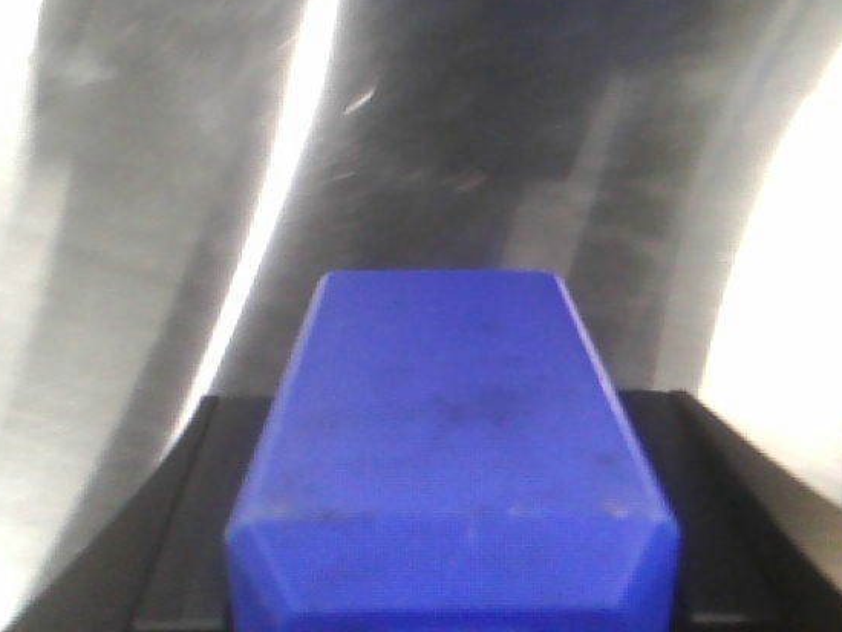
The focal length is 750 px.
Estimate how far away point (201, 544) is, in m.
0.08
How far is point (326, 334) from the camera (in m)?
0.10
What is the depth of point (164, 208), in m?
0.24
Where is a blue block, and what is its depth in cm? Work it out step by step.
Pixel: (450, 478)
Edges: (256, 451), (640, 451)
Size in pixels = 640 − 256 = 384 px
True size ≈ 3.8 cm
Depth = focal length × true size / size in pixels = 750 × 3.8 / 384 = 7.4 cm
